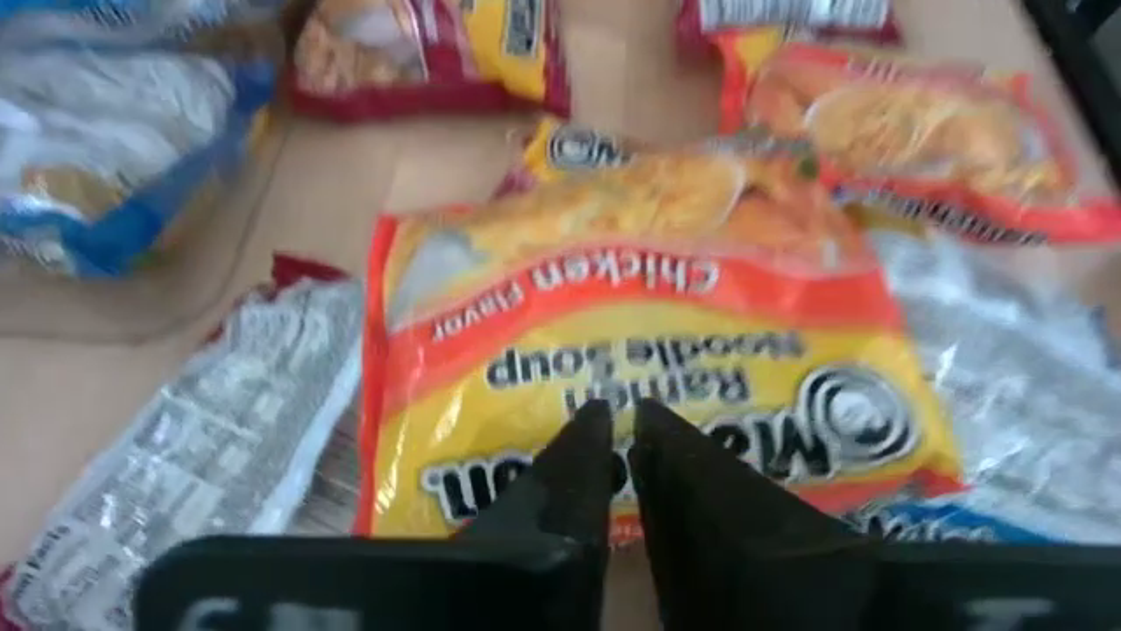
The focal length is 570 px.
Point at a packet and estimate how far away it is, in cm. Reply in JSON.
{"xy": [398, 58], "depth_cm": 23.2}
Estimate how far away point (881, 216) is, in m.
0.175
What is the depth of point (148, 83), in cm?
19.9
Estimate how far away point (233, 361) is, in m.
0.158
